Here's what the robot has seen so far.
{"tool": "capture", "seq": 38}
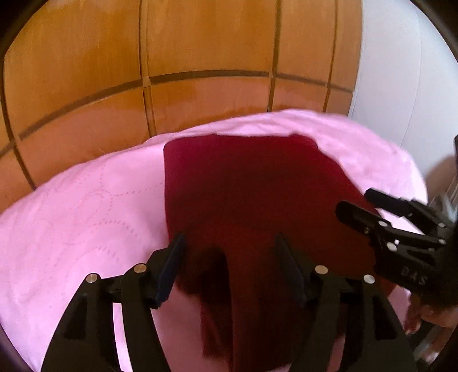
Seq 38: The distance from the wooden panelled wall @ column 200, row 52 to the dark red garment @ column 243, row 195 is 386 mm.
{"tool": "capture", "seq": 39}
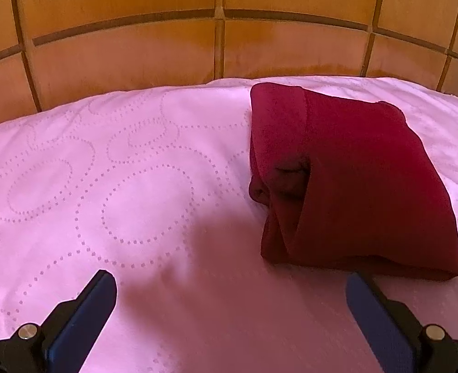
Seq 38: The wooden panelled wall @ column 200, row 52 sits 321 mm from the camera.
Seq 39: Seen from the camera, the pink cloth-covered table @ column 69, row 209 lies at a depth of 272 mm.
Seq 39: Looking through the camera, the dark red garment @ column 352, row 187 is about 213 mm away.
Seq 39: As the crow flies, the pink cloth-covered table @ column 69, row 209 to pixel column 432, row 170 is 415 mm.
